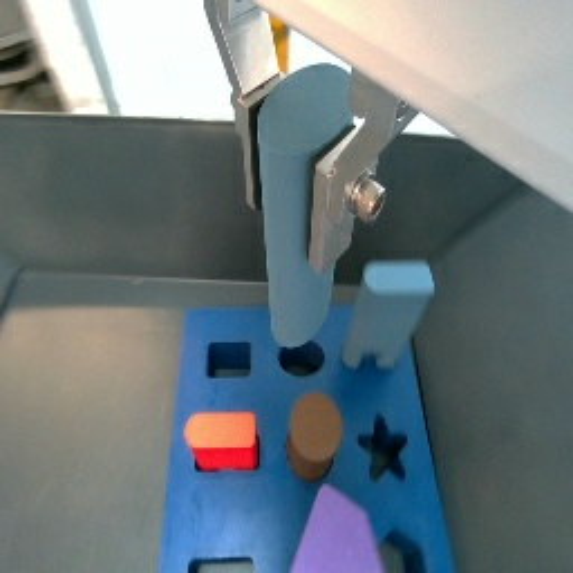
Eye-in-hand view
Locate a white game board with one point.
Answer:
White game board not found
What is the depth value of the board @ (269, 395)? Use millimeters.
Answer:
Approximately 328 millimetres
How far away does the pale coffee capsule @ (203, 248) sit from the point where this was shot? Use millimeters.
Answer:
Not found
